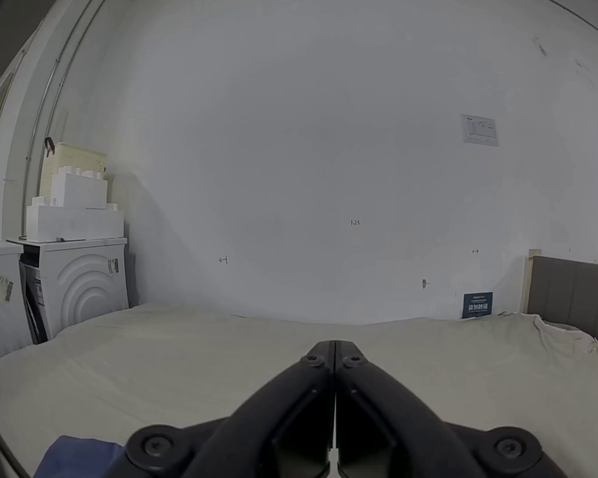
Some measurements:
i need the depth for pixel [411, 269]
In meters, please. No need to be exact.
~1.10 m.
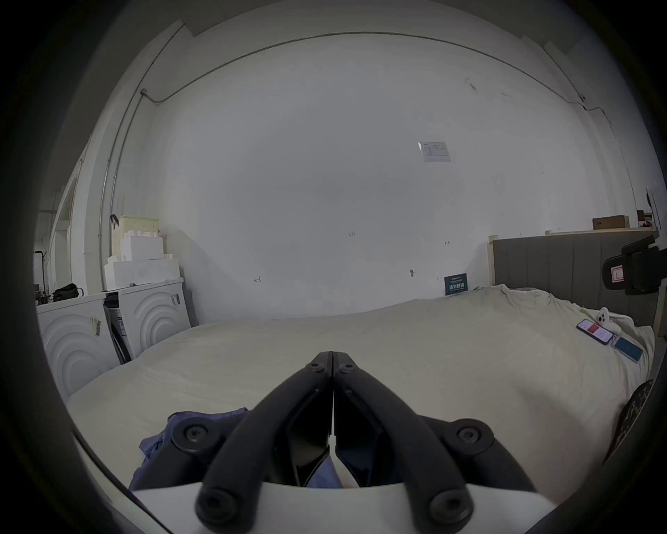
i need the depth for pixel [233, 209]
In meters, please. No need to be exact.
~1.22 m.
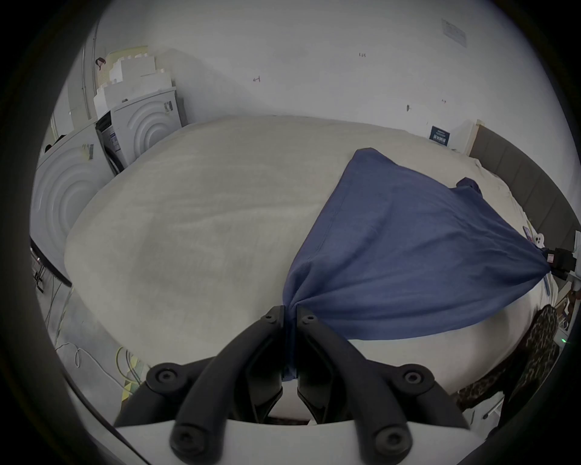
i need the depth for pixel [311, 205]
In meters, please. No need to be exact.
~0.28 m.
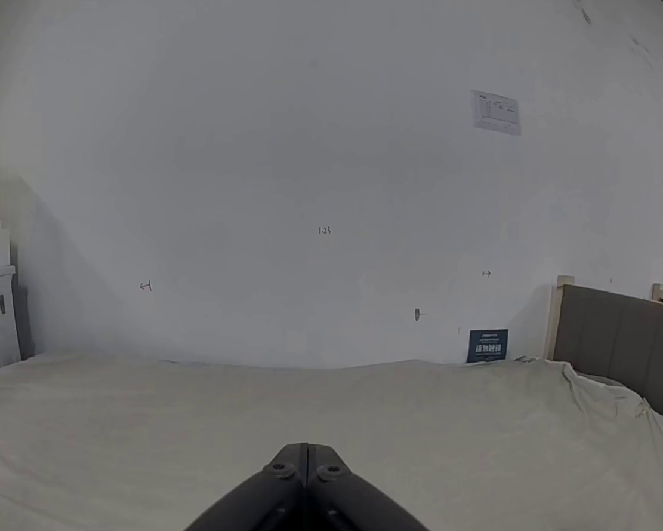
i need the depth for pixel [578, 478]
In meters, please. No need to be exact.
~0.44 m.
